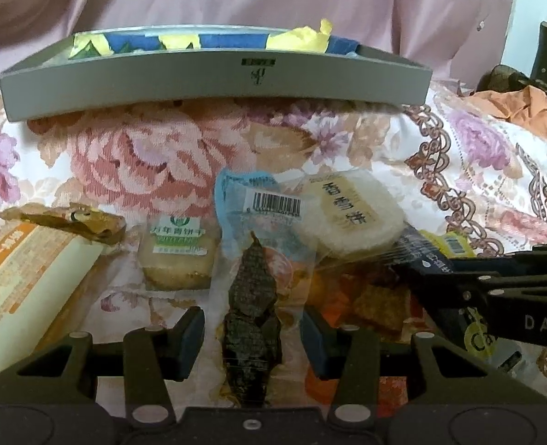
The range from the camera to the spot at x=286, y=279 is 0.183 m.
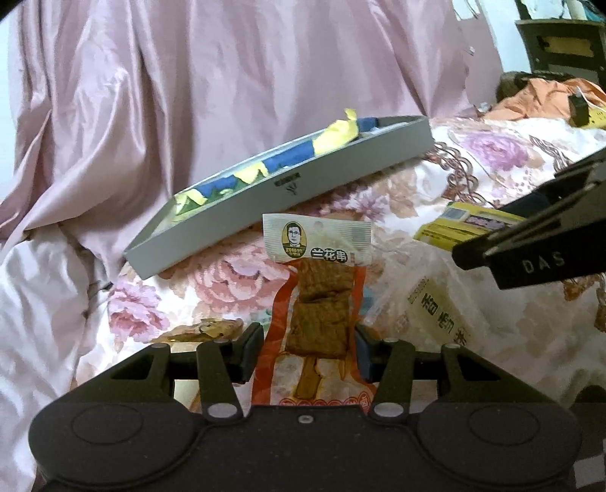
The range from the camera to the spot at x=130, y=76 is 0.351 m.
